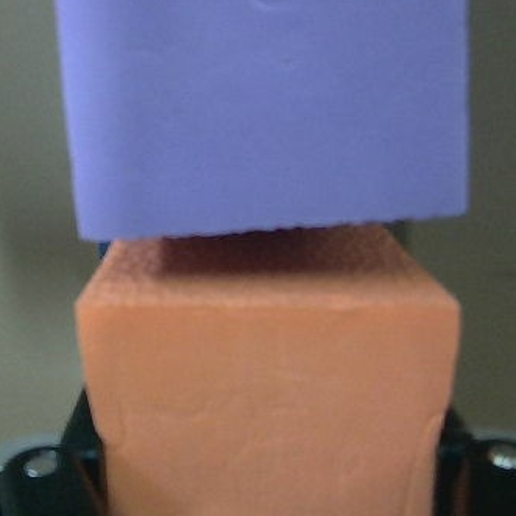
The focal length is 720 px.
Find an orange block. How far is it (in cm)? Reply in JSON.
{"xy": [270, 421], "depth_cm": 11.4}
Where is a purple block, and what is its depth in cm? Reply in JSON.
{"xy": [262, 30], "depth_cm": 9.7}
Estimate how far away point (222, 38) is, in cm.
9.7
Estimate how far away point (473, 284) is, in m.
0.171
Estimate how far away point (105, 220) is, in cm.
10.1
